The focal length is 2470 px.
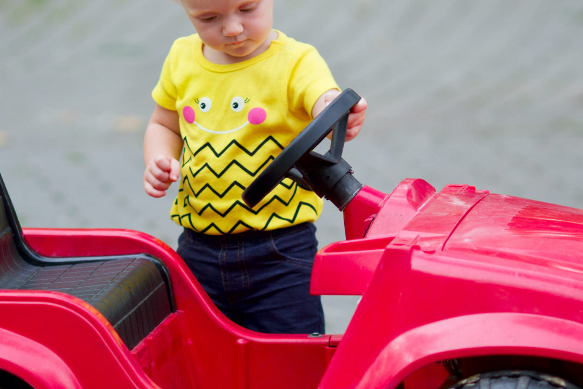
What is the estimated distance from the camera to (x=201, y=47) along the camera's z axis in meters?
6.13

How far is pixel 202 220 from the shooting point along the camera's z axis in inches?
241

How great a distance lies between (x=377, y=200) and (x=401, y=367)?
1.01 m

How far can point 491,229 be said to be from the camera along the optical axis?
208 inches

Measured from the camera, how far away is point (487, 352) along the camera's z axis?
15.6 ft

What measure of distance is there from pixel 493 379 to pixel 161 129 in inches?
69.9

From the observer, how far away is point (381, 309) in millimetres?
4922

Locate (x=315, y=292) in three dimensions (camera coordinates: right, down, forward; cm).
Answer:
(5, 21, 530)

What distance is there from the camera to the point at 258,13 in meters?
5.70

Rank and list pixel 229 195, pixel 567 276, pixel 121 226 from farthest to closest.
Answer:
pixel 121 226 > pixel 229 195 > pixel 567 276

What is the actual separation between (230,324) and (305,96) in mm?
700

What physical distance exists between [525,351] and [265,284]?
1562 millimetres

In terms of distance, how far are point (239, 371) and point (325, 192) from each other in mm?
725

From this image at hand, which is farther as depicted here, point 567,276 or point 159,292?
point 159,292

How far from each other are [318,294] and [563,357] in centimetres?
81

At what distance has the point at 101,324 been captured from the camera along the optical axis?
5047 mm

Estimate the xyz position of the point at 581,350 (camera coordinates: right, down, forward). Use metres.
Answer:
(0.55, 0.30, 4.69)

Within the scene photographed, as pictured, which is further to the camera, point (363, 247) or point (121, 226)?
point (121, 226)

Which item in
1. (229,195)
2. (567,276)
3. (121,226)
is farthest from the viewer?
(121,226)

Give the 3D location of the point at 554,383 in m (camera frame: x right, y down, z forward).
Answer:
(0.51, 0.37, 4.79)

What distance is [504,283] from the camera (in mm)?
4824

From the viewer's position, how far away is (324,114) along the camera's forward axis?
532 centimetres
